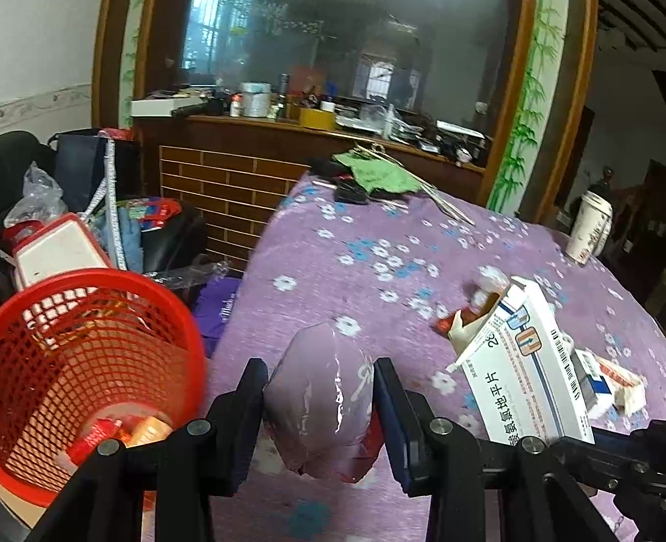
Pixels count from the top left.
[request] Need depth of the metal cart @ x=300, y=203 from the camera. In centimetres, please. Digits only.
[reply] metal cart not visible
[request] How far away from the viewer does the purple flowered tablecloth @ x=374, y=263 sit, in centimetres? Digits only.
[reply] 41.0
